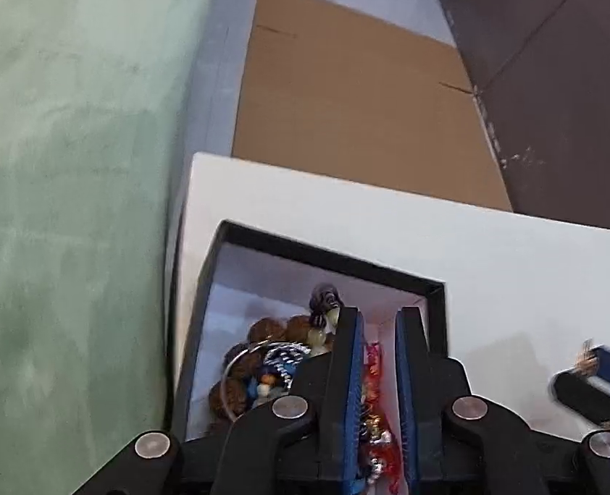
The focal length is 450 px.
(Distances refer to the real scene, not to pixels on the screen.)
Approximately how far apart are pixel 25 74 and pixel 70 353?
17.9 cm

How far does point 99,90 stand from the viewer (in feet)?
0.816

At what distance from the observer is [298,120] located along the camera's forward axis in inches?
36.50

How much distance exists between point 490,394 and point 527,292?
9.4 centimetres

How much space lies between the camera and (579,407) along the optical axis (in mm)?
181

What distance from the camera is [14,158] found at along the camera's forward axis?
20.7 cm

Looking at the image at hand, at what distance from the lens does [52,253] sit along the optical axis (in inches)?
7.81

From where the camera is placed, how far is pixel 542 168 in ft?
3.118

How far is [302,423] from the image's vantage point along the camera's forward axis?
76mm

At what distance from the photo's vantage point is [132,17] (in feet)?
0.949

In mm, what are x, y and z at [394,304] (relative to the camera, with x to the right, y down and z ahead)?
(43, 28, 213)

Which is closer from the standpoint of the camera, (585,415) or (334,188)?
(585,415)

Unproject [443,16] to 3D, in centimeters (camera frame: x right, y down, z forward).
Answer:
(48.9, -84.7, 141.6)

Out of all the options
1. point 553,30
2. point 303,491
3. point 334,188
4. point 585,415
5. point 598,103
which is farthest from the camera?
point 553,30

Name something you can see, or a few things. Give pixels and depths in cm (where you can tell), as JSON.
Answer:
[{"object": "dark bead bracelet", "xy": [325, 307]}, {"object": "black jewelry box", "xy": [329, 260], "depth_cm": 19.0}]

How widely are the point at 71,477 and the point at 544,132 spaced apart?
111.4 centimetres

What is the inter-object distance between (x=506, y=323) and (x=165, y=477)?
27.0 centimetres

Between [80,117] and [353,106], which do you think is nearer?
[80,117]
